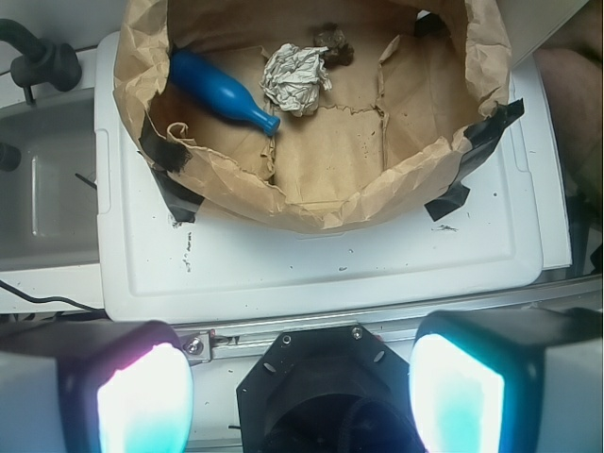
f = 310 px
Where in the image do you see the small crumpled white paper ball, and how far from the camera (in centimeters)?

(x=294, y=79), 27 centimetres

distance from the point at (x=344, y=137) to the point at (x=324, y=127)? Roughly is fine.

2 centimetres

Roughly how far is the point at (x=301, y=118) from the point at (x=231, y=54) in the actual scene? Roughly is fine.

9 centimetres

